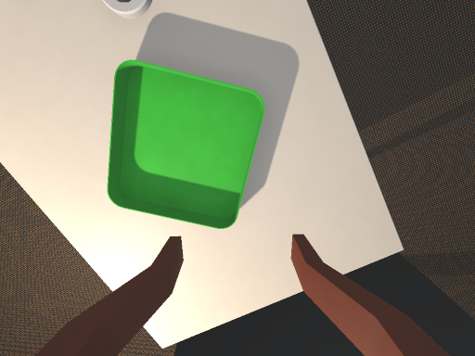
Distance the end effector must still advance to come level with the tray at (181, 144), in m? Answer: 0.331
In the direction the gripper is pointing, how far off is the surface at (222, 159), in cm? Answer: 32.9
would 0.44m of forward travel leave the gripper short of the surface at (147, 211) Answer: no
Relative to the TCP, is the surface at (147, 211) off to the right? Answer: no
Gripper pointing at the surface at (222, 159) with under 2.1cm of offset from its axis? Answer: no
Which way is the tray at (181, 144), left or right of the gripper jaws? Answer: left
